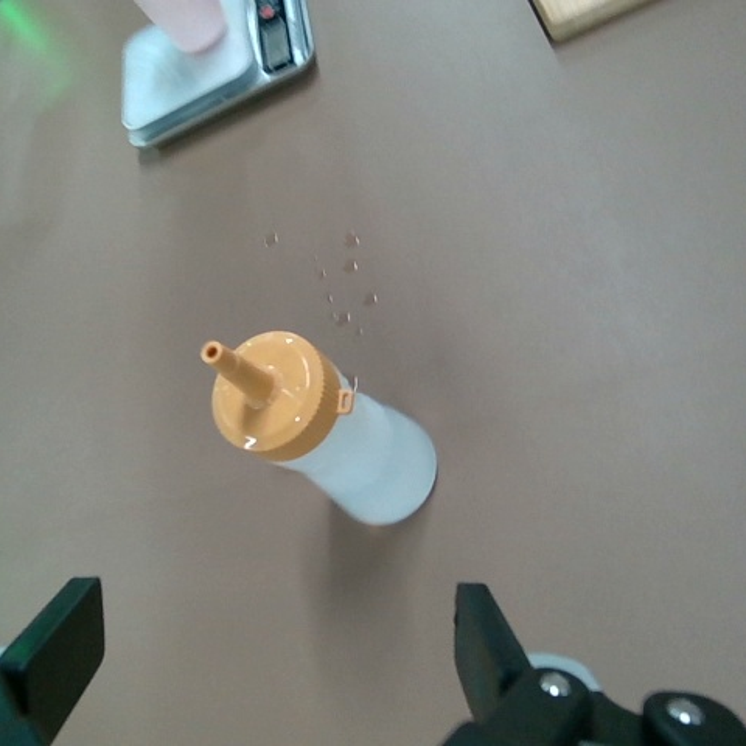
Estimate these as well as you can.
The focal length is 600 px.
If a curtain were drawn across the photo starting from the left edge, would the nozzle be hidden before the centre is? yes
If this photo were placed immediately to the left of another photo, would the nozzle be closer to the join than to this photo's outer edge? no
